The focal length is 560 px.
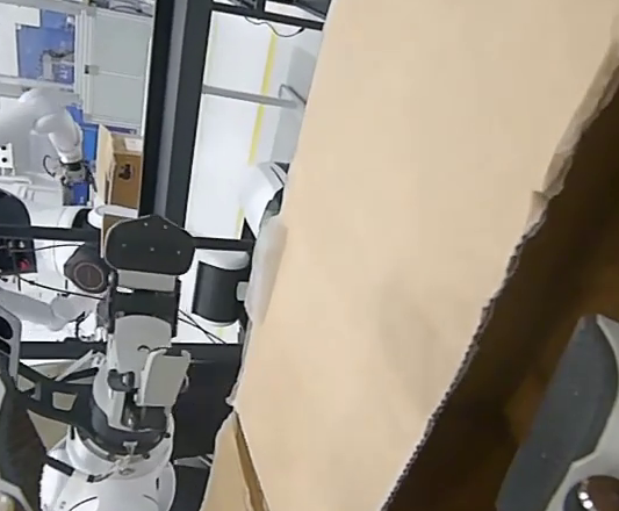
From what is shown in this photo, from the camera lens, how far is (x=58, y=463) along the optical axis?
0.405m

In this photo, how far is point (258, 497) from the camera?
24.0 cm

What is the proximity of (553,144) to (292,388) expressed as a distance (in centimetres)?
14.3

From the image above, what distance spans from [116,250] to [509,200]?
0.310 metres

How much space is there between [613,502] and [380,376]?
0.087 meters

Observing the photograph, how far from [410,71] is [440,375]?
0.243 feet

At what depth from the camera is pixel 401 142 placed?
0.144 m

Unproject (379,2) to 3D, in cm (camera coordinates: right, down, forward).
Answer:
(1.8, -6.7, 15.4)

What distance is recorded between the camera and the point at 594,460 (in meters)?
0.073

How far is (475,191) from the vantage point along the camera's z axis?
11.7cm

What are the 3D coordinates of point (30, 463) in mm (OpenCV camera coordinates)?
(-50, 38, 98)

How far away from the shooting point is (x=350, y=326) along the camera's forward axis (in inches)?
6.68

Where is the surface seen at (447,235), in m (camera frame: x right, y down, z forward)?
(0.030, -0.003, 0.126)

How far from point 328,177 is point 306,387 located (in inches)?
2.93

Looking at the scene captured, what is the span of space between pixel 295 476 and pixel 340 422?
0.154 ft

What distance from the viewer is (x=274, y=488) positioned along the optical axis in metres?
0.225

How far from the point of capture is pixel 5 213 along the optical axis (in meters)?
1.281

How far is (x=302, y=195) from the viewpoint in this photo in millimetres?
203
